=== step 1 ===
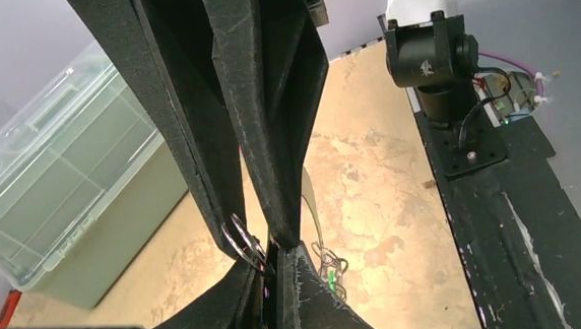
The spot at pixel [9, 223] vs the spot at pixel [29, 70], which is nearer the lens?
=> the spot at pixel [9, 223]
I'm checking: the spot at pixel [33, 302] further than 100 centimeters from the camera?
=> no
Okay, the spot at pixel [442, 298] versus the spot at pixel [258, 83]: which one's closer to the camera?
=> the spot at pixel [258, 83]
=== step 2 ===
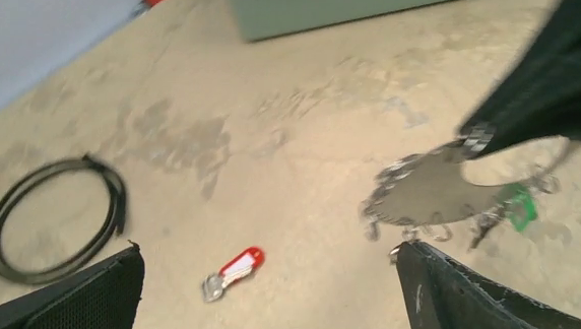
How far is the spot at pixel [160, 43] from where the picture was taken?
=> 64.1 centimeters
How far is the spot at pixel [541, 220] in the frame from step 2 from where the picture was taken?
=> 41.0 centimeters
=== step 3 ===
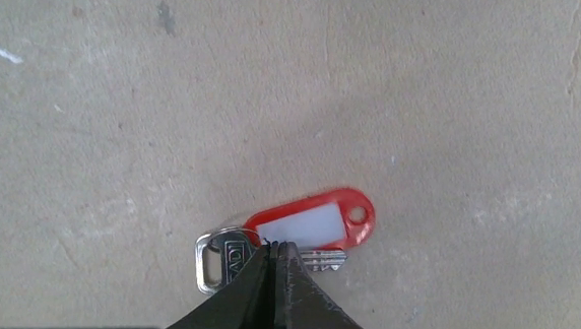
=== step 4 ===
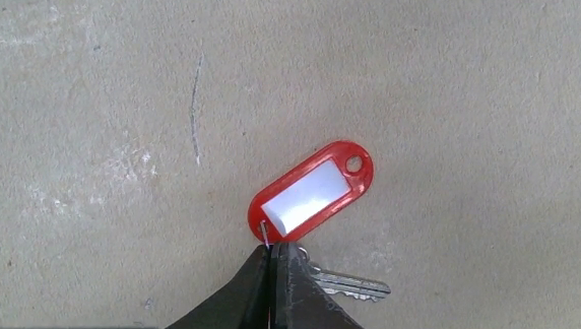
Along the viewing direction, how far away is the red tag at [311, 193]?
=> 15.4 centimeters
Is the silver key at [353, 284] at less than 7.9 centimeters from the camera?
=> no
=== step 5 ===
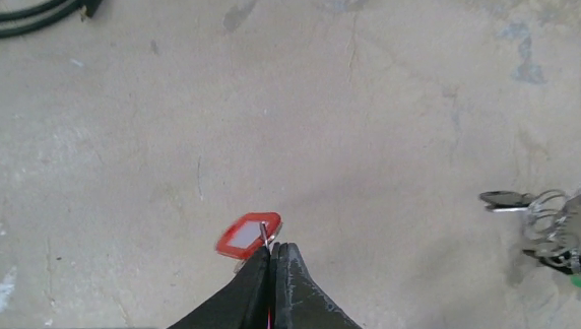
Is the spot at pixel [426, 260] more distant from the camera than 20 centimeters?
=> yes
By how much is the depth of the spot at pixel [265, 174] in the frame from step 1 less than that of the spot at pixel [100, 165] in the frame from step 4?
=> 2.6 centimeters
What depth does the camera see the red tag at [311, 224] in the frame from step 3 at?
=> 15.3 centimeters
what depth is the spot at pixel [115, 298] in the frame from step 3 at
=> 15.5 centimeters
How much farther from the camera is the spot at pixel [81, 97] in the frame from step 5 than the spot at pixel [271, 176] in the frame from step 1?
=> 18.2 centimeters
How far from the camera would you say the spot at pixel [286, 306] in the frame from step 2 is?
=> 39.4 centimeters
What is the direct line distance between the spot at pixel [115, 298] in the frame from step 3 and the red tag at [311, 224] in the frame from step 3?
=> 7.4 centimeters
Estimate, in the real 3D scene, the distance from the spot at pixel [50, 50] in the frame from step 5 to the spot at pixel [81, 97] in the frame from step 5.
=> 4.0 centimeters
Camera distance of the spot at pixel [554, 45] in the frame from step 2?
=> 14.6 centimeters
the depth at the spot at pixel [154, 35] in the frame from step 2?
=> 65.4 centimeters
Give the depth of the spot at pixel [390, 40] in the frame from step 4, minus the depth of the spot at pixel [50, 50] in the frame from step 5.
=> -15.2 centimeters
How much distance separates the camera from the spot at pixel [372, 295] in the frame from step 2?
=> 38.9 centimeters
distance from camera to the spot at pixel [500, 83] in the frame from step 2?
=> 16.6 centimeters
